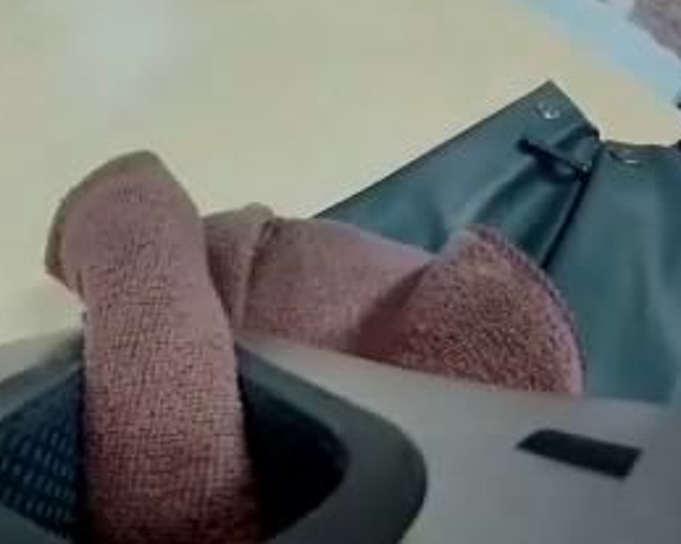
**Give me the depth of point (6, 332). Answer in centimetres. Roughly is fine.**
11 cm

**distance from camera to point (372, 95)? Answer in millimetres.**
238 mm

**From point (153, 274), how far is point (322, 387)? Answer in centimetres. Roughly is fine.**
4 cm

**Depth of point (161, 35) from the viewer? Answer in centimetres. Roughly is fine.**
21 cm

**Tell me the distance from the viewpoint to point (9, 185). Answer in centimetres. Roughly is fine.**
13 cm

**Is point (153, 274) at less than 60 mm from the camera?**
no

